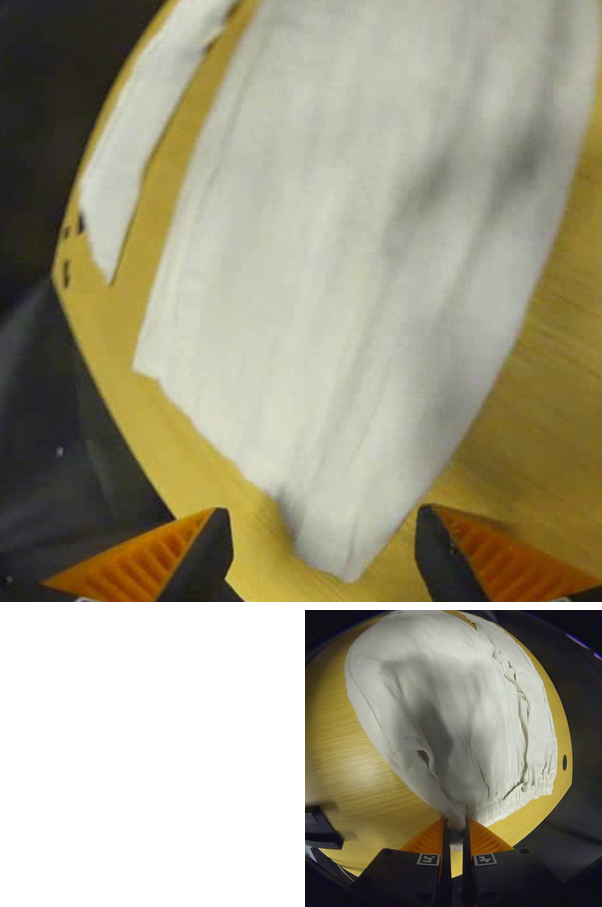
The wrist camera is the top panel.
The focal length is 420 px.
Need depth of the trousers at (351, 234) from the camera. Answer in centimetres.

Maybe 16.3 cm.

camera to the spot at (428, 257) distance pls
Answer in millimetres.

The camera is 136 mm from the spot at (428, 257).

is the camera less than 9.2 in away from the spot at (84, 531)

no

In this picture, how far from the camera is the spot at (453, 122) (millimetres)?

It's about 131 mm away.

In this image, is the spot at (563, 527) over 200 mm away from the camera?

no

